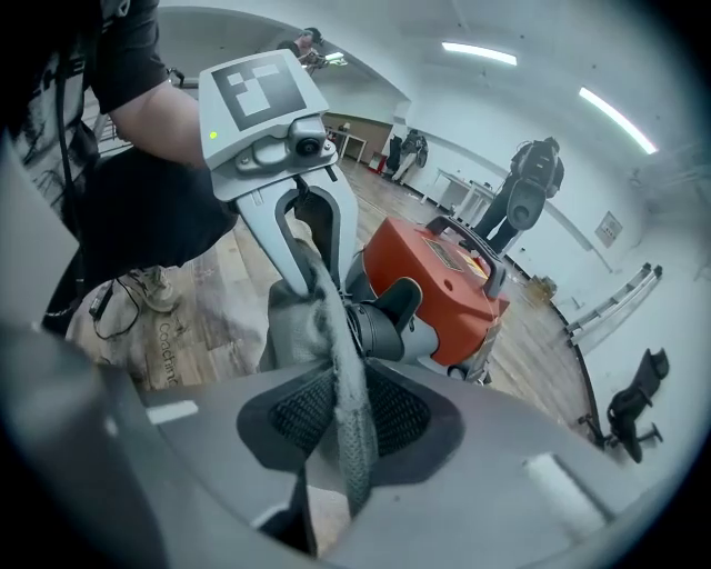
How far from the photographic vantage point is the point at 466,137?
248.1 centimetres

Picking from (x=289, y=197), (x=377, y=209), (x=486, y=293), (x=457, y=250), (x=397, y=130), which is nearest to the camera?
(x=289, y=197)

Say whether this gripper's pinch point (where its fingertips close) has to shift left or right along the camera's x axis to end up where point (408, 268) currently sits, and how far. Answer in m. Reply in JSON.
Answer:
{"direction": "right", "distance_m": 0.058}

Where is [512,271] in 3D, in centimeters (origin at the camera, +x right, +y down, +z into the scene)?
(265.0, -13.1, 227.4)

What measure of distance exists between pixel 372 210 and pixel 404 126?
135.95 inches

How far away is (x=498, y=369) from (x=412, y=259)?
1.016m

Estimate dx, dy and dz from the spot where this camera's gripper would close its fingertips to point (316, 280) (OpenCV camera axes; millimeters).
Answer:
(-28, -52, 34)

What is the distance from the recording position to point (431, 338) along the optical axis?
159 millimetres

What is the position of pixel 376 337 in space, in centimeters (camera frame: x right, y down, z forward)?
(1.6, 4.9, 13.7)

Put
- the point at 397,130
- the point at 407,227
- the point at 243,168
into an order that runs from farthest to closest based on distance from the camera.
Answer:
the point at 397,130
the point at 407,227
the point at 243,168

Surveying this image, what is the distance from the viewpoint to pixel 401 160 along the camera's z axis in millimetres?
3430

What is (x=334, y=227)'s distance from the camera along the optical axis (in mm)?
145

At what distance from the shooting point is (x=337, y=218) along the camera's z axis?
0.474ft

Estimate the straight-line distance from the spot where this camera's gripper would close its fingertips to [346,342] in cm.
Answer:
1.1

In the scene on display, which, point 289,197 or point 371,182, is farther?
point 371,182

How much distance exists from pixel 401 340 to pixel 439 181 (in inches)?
157.97

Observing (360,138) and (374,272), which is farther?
(360,138)

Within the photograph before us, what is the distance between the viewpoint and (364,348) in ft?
0.431

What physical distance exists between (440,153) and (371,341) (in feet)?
14.346

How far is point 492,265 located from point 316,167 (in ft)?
0.690

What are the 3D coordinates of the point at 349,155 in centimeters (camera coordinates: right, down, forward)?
(-23.7, -363.9, 427.1)

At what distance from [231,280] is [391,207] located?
1910 mm

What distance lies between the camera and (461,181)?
2.323 meters

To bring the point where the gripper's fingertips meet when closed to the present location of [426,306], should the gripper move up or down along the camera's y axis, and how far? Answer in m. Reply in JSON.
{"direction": "up", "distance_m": 0.027}

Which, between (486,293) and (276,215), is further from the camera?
(486,293)

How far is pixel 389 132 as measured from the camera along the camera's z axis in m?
3.405

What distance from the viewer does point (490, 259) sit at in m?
0.166
